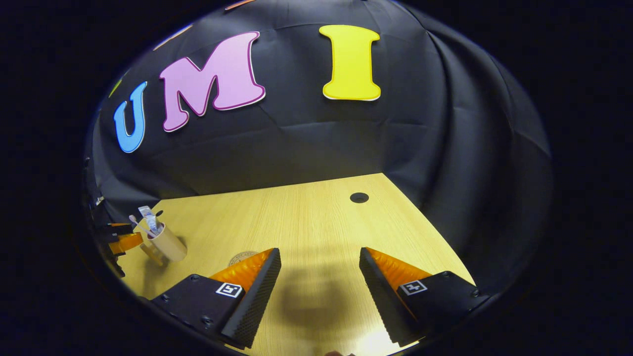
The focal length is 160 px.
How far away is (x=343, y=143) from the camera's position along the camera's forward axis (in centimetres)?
47.1

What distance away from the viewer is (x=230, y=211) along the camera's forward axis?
447 millimetres

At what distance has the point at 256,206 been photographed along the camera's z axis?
464 millimetres

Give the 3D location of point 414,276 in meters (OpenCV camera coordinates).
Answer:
(0.067, 0.074, 0.076)

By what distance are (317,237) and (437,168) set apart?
49.4cm

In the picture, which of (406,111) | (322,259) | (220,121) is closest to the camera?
(322,259)

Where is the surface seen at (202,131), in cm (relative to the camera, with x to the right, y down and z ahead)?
(-34.5, -17.3, 36.0)

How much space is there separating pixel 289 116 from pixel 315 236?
34.9cm

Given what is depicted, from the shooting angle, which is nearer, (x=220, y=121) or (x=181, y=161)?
(x=220, y=121)

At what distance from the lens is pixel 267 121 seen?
0.390m

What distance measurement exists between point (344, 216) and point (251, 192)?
35.8cm

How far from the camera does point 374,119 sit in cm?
42.1

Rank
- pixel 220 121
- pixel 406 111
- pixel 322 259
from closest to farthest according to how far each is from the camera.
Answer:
pixel 322 259
pixel 220 121
pixel 406 111

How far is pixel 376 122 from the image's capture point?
1.408 ft

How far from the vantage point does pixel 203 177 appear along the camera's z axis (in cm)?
48.4

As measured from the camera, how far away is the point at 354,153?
50.0 cm

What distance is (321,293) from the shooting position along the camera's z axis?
19.9 cm

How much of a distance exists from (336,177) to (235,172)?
0.356 meters

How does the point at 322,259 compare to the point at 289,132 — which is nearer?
the point at 322,259

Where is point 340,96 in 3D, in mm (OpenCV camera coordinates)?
(63, -261, 366)

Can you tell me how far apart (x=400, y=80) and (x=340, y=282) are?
1.912ft

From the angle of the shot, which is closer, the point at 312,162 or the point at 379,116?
the point at 379,116

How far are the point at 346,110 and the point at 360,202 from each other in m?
0.296
